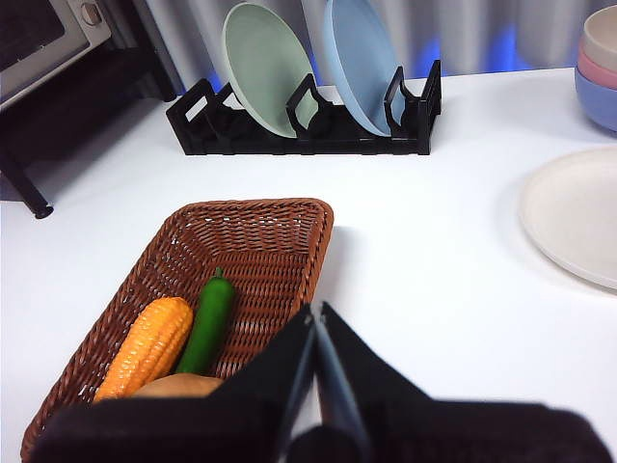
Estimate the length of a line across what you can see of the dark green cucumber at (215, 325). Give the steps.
True span ≈ 3.3 cm
Edges: (194, 319), (228, 330)
Apparent span = sqrt((228 - 194)^2 + (330 - 319)^2) = 36 px
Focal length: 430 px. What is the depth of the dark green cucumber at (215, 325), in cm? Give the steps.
Distance from the camera = focal length * true span / apparent span = 430 * 3.3 / 36 = 39.4 cm
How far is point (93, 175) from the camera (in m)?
0.743
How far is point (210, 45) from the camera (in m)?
0.835
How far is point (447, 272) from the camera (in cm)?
43.7
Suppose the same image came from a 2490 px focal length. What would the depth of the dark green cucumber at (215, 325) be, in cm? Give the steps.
Distance from the camera = focal length * true span / apparent span = 2490 * 3.3 / 36 = 228.2 cm
